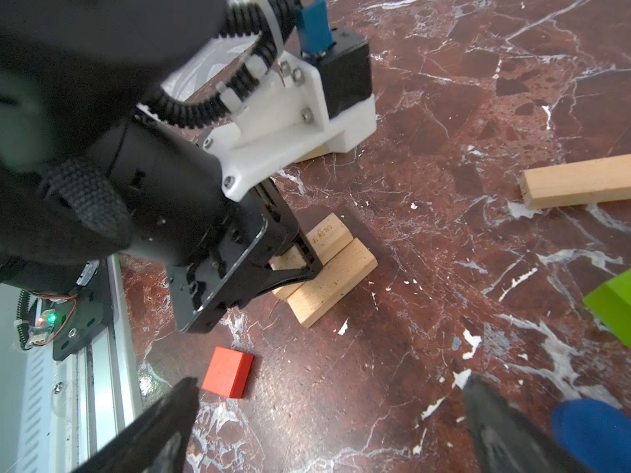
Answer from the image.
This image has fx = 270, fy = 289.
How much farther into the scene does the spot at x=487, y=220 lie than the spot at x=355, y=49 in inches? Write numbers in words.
three inches
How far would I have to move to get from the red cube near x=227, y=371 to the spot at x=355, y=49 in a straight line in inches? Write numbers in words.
eight inches
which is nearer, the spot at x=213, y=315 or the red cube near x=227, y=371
the spot at x=213, y=315
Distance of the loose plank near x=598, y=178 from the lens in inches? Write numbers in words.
seven inches
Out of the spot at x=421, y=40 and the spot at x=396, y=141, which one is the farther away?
the spot at x=421, y=40
